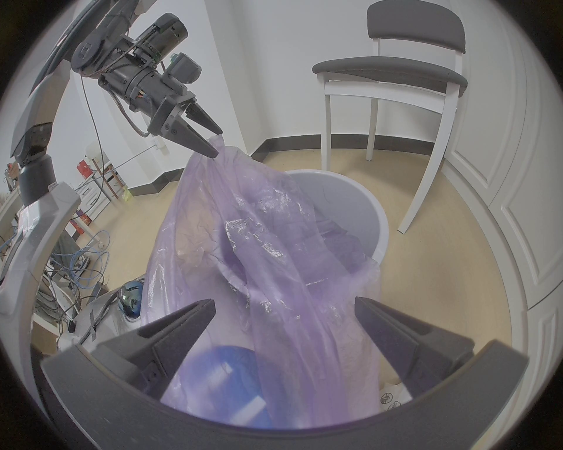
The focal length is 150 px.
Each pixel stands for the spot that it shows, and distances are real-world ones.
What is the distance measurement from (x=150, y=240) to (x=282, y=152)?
931mm

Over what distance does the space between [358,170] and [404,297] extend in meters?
0.584

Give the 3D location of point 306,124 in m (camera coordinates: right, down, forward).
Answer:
(0.152, -0.601, 0.792)

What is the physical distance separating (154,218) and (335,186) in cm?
96.3

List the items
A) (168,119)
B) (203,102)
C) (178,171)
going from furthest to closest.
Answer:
(178,171) → (203,102) → (168,119)

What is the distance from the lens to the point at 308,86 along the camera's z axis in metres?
0.627

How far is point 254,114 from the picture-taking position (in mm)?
735

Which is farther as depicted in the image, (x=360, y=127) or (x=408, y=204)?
(x=360, y=127)

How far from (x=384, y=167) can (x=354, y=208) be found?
644 millimetres

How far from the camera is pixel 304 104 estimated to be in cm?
71.0

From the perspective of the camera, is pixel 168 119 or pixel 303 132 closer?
pixel 168 119

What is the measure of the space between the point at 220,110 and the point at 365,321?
0.859 meters

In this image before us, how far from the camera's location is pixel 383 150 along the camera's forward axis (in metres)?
0.765

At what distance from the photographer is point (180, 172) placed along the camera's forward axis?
934 millimetres

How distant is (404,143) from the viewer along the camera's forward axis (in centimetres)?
68.2

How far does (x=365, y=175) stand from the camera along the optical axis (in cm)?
62.8

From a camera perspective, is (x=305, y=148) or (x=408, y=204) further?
(x=305, y=148)

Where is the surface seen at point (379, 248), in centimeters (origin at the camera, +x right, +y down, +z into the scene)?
(10.7, 2.5, 14.6)

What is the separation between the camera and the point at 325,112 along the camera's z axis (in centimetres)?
37.6

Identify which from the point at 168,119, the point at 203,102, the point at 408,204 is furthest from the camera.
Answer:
the point at 203,102

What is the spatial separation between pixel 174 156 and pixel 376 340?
4.004ft

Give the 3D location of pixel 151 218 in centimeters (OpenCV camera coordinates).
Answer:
(-77.6, -3.7, 73.2)

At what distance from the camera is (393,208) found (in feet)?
1.547
